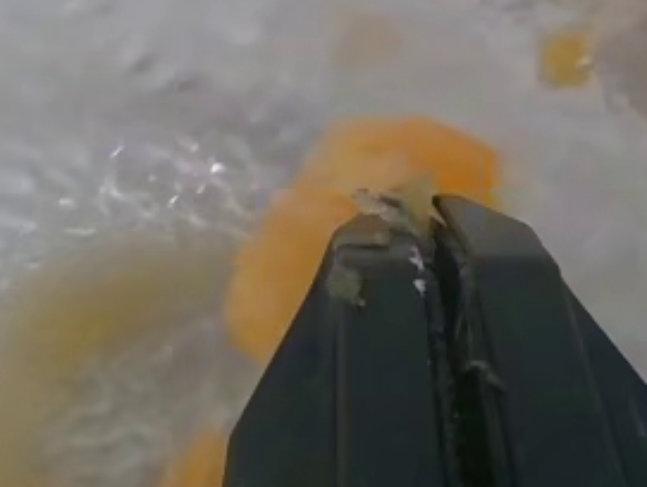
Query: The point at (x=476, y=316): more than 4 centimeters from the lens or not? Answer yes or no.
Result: yes
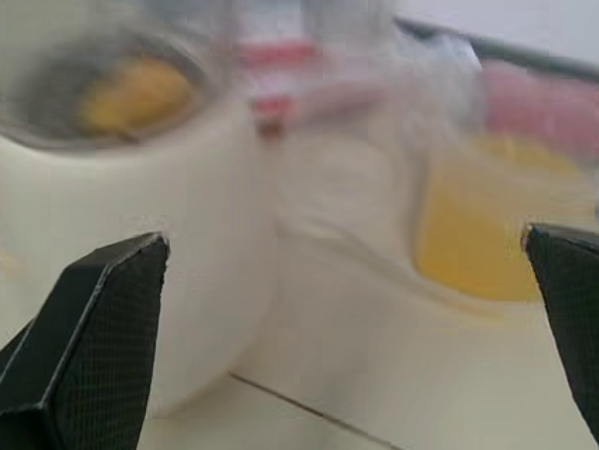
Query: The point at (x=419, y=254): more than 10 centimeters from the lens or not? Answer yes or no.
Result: yes
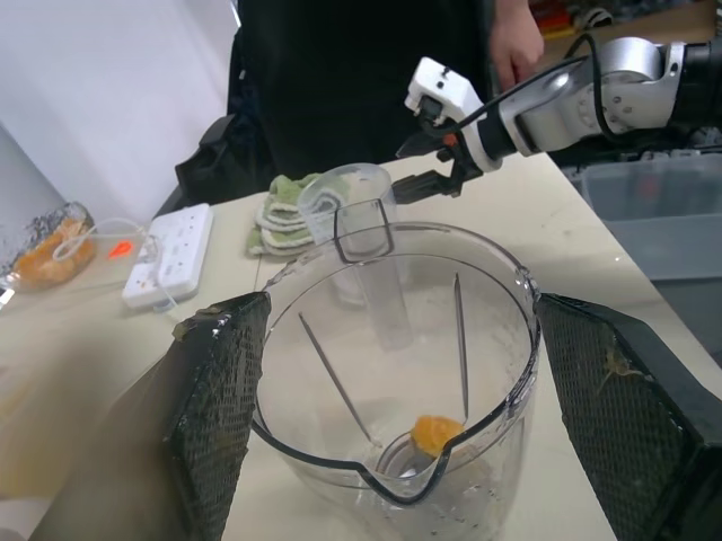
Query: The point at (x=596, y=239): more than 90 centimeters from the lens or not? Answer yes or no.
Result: no
